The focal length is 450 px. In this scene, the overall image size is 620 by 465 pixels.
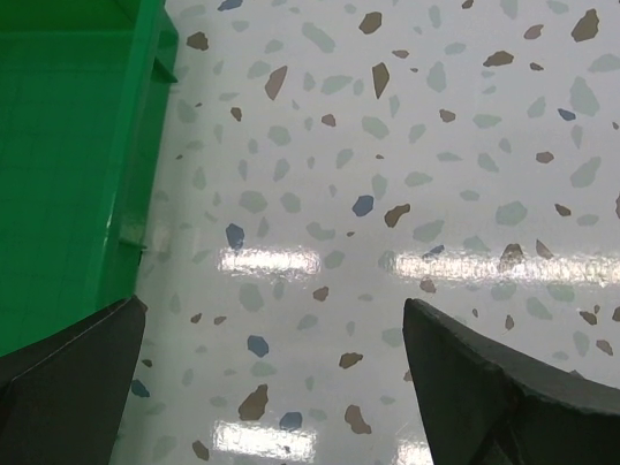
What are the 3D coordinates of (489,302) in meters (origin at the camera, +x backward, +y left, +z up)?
(-0.274, -0.108, -0.042)

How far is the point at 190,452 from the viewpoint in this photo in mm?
282

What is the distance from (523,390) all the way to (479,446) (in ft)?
0.070

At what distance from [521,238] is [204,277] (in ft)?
0.672

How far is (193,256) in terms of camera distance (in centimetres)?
30.8

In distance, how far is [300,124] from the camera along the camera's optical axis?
1.035 feet

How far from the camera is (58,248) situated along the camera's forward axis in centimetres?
32.4

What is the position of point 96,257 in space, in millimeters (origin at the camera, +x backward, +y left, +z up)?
(-251, 122, -14)

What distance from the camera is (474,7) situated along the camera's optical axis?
0.314 metres

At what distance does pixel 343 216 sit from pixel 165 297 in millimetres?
134

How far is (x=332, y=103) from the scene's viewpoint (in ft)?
1.034

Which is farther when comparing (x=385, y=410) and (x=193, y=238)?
(x=193, y=238)

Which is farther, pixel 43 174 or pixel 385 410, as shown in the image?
pixel 43 174

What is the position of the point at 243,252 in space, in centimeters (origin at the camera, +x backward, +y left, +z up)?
(-30.3, 4.5, -1.4)

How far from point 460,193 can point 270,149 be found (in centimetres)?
13.1

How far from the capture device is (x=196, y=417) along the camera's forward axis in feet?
0.938

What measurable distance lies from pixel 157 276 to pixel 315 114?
158 mm

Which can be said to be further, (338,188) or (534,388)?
(338,188)

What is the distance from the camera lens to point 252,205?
309 mm

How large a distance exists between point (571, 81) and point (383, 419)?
0.246m

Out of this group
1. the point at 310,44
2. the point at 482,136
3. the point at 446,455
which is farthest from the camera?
the point at 310,44

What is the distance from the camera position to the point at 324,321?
286mm

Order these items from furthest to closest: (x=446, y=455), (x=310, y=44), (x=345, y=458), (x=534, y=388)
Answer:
(x=310, y=44) → (x=345, y=458) → (x=446, y=455) → (x=534, y=388)
